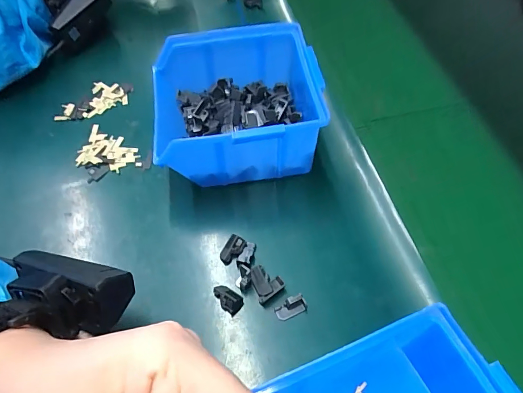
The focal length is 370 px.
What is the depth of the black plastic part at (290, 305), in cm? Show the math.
Edges: (275, 314), (305, 299)
Physical span ~ 2.3 cm
Apparent span = sqrt((305 - 275)**2 + (314 - 299)**2) = 34 px
Distance from the camera = focal length * physical span / apparent span = 370 * 2.3 / 34 = 25.0 cm
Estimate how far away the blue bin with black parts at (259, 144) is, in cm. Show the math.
Edges: (154, 111), (329, 111)
Physical span ~ 15.0 cm
Apparent span = 329 - 154 = 175 px
Distance from the camera = focal length * physical span / apparent span = 370 * 15.0 / 175 = 31.7 cm
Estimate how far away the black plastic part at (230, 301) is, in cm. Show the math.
Edges: (213, 288), (242, 308)
Physical span ~ 2.5 cm
Apparent span = sqrt((242 - 213)**2 + (308 - 288)**2) = 35 px
Distance from the camera = focal length * physical span / apparent span = 370 * 2.5 / 35 = 26.4 cm
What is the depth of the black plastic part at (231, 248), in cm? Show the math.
Edges: (242, 237), (223, 264)
Physical span ~ 2.5 cm
Apparent span = sqrt((242 - 223)**2 + (264 - 237)**2) = 33 px
Distance from the camera = focal length * physical span / apparent span = 370 * 2.5 / 33 = 28.0 cm
